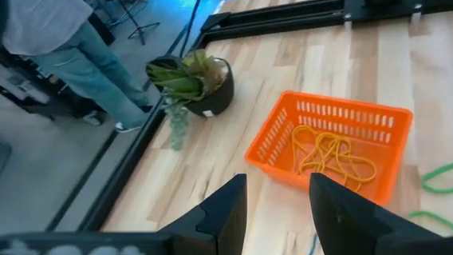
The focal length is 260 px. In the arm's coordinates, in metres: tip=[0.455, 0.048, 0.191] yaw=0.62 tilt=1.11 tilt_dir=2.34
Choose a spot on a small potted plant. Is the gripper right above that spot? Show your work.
Small potted plant: pixel (192, 80)
Going straight down, the gripper lands: below the image
Error right in the image ≈ -0.132 m
Error up in the image ≈ 0.250 m
Image right, in the arm's axes = (cos(yaw), sin(yaw)) = (cos(0.62), sin(0.62)) = (0.814, 0.581)
Image up, in the arm's axes = (-sin(yaw), cos(yaw)) = (-0.581, 0.814)
Move = error right × image right + error up × image up = -0.132 × (0.814, 0.581) + 0.250 × (-0.581, 0.814) = (-0.253, 0.127) m
Goal = tip + move = (0.455, 0.048) + (-0.253, 0.127) = (0.202, 0.175) m
Length of the move = √((-0.253)² + 0.127²) = 0.283 m
Lined up (within 0.02 m)? 0.283 ≥ 0.02, so no
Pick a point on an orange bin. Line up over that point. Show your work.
Orange bin: pixel (375, 125)
Going straight down, the gripper lands: below the image
Error right in the image ≈ 0.089 m
Error up in the image ≈ 0.154 m
Image right, in the arm's axes = (cos(yaw), sin(yaw)) = (cos(0.62), sin(0.62)) = (0.814, 0.581)
Image up, in the arm's axes = (-sin(yaw), cos(yaw)) = (-0.581, 0.814)
Move = error right × image right + error up × image up = 0.089 × (0.814, 0.581) + 0.154 × (-0.581, 0.814) = (-0.017, 0.177) m
Goal = tip + move = (0.455, 0.048) + (-0.017, 0.177) = (0.438, 0.225) m
Length of the move = √((-0.017)² + 0.177²) = 0.178 m
Lined up before the move (within 0.02 m)? 0.178 ≥ 0.02, so no
